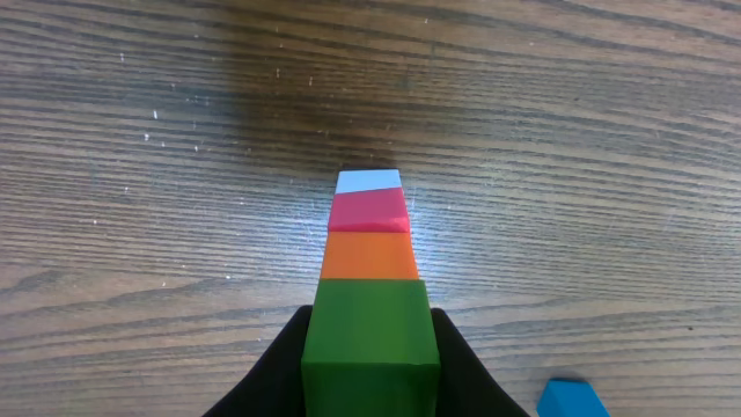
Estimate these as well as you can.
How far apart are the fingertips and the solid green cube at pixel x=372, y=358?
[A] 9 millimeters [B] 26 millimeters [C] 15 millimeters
[B] 26 millimeters
